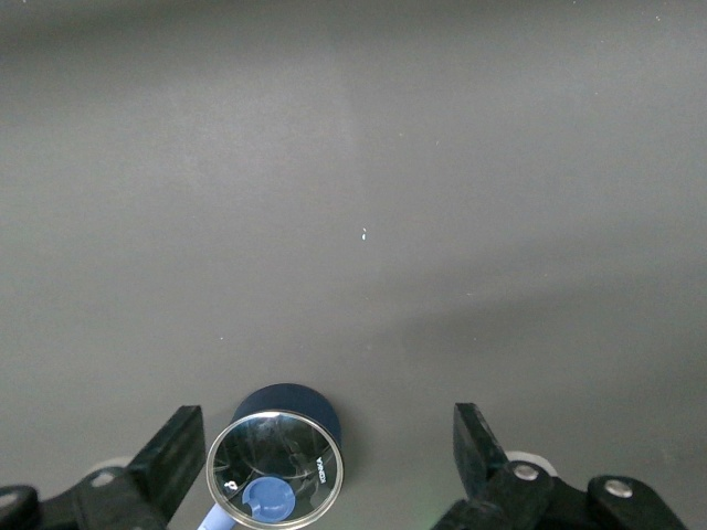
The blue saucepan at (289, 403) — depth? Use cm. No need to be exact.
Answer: 56 centimeters
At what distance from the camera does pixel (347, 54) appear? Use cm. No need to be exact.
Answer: 52 centimeters
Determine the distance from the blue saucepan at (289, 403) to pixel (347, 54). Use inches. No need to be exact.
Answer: 17 inches
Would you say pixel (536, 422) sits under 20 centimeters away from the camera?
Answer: Nope
